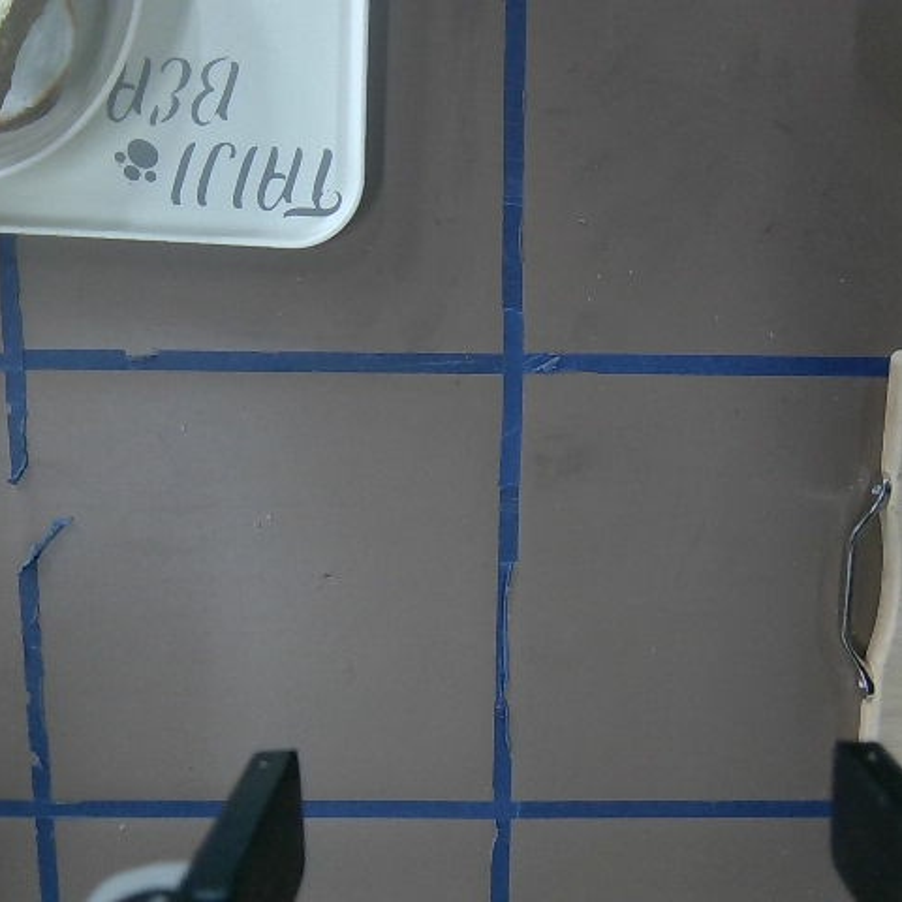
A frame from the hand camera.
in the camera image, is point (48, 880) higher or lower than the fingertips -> lower
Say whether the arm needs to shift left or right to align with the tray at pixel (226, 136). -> left
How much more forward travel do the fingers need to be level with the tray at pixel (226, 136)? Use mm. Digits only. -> 271
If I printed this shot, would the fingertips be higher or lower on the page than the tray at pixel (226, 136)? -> lower
